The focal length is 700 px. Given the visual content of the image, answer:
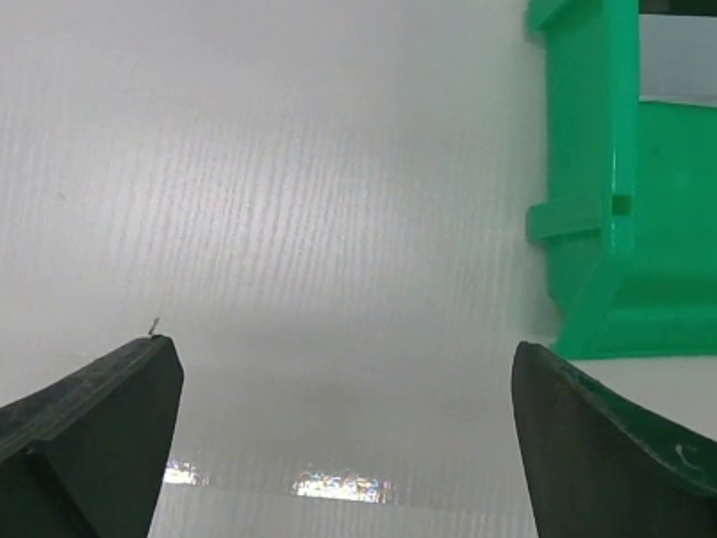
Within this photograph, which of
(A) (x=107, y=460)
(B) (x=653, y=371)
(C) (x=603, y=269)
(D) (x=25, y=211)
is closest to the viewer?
(A) (x=107, y=460)

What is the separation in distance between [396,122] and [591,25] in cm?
8.8

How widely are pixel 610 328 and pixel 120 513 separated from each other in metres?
0.200

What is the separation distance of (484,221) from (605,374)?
0.086 metres

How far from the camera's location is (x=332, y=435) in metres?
0.291

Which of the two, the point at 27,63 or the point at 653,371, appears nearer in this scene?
the point at 27,63

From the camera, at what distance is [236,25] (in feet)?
0.960

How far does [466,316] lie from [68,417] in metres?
0.220

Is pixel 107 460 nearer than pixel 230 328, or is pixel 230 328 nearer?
pixel 107 460

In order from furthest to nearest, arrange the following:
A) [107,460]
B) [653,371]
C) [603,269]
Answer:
[653,371], [603,269], [107,460]

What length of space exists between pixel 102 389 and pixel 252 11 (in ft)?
0.735

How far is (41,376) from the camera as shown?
279 millimetres

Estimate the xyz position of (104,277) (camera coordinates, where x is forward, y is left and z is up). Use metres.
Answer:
(0.283, 0.103, -0.003)

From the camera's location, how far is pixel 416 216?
0.298 metres

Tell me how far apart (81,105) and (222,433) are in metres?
0.146

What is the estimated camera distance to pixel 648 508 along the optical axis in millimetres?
76

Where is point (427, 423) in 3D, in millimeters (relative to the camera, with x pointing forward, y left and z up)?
(295, -29, -65)

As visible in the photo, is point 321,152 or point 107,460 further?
point 321,152

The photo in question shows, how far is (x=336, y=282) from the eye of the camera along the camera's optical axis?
29.3 cm

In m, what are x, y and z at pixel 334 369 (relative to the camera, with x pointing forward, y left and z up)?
(0.292, 0.010, -0.042)

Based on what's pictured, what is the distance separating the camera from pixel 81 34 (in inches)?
11.25

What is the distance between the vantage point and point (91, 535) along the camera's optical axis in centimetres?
10.4

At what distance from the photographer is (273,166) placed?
0.292 m
